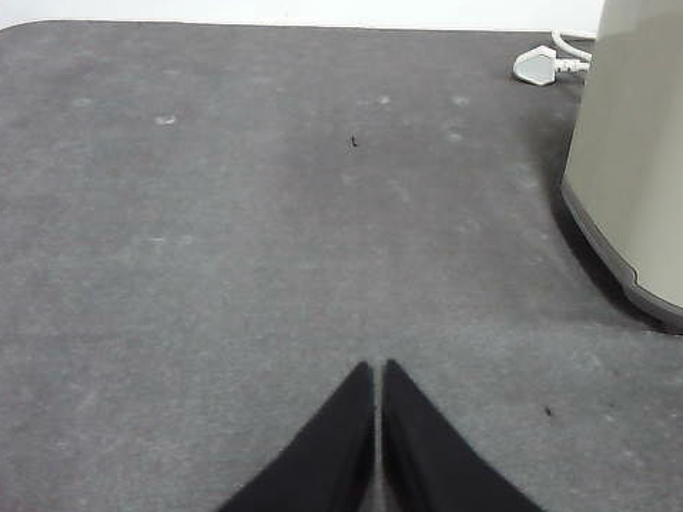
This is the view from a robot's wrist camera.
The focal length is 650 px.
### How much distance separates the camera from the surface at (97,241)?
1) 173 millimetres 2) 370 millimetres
2

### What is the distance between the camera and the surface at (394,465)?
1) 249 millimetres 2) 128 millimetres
1

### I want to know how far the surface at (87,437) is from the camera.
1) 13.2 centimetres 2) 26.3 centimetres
2

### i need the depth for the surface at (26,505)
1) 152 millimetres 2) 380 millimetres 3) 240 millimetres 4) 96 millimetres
3

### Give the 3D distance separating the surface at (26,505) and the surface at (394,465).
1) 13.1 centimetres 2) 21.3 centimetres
1

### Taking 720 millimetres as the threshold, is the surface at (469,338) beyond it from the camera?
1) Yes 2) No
2

